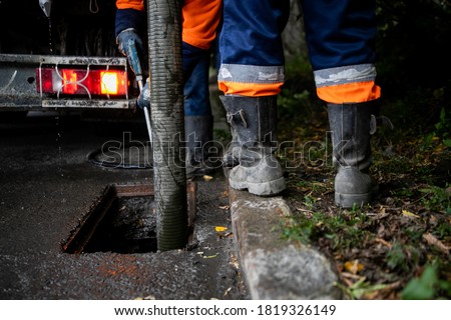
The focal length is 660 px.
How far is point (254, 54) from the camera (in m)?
2.15
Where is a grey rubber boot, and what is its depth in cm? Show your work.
Position in the image: (353, 152)
Opposite edges: (352, 104), (353, 206)
Span in the image = √((353 − 352)² + (206 − 104)²) = 102 px
Real span ≈ 33.9 cm
Distance from the camera = focal length × real span / span in the image = 660 × 33.9 / 102 = 219.4 cm
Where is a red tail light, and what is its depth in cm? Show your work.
Position in the image: (81, 81)
Opposite edges: (37, 80), (126, 83)
Span in the image = √((126 − 37)² + (83 − 80)²) = 89 px
Real span ≈ 36.0 cm
Distance from the camera = focal length × real span / span in the image = 660 × 36.0 / 89 = 267.0 cm
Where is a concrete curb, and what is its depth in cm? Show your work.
Position in the image: (277, 253)
Opposite edges: (229, 187), (314, 298)
Span in the image = √((314 − 229)² + (298 − 187)²) = 140 px
Real span ≈ 39.1 cm
Distance from the camera = focal length × real span / span in the image = 660 × 39.1 / 140 = 184.3 cm
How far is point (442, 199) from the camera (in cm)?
215.4
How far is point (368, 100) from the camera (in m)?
2.15
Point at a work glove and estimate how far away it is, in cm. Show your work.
Position in the image: (131, 49)
Opposite edges: (125, 29), (140, 75)
Span in the image = √((140 − 125)² + (75 − 29)²) = 48 px
Real span ≈ 18.6 cm
Distance from the camera = focal length × real span / span in the image = 660 × 18.6 / 48 = 255.8 cm
